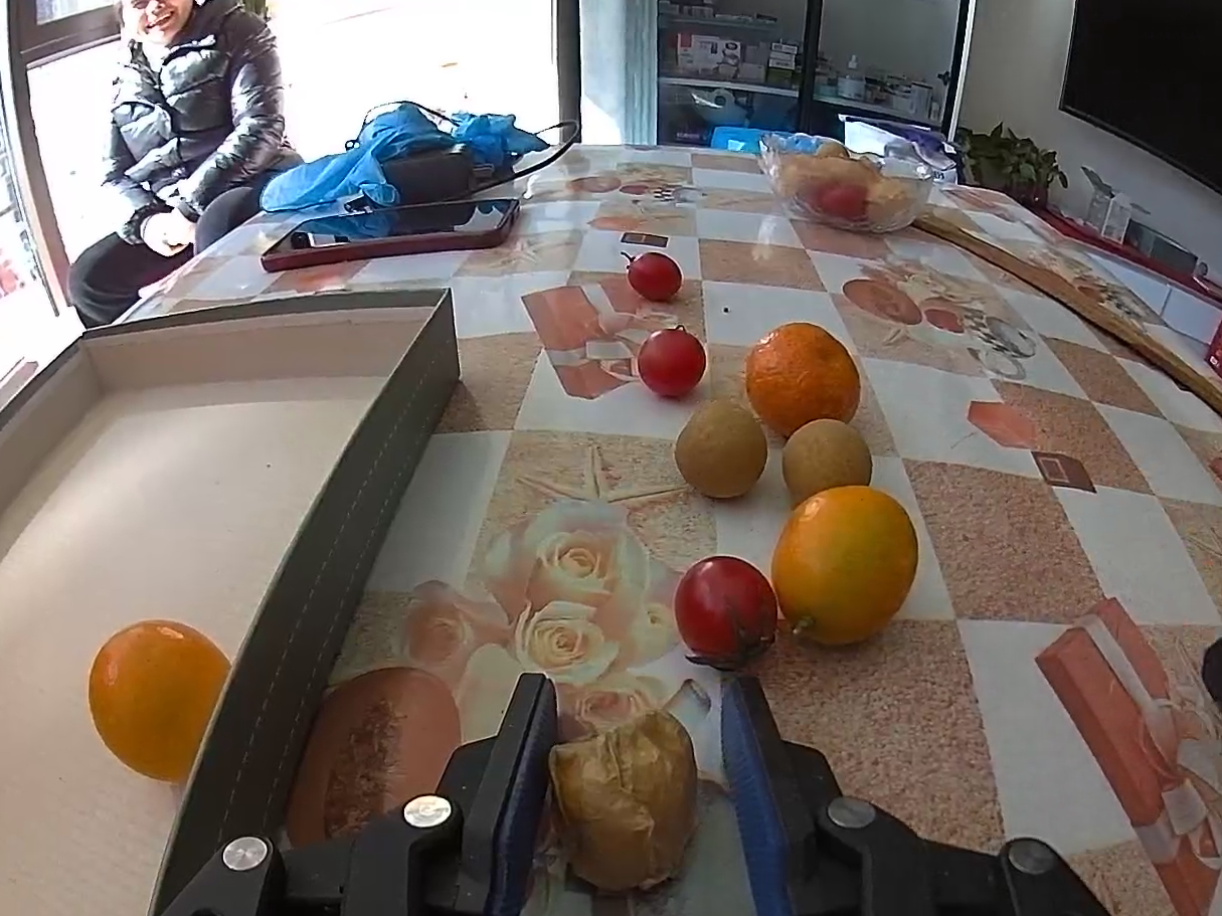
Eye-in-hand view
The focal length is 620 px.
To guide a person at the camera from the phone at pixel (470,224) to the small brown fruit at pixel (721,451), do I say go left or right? right
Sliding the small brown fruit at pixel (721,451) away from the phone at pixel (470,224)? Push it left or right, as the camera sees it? right
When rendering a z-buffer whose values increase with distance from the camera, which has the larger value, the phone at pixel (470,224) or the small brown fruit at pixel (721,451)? the phone
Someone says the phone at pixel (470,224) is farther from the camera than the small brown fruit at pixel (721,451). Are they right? yes
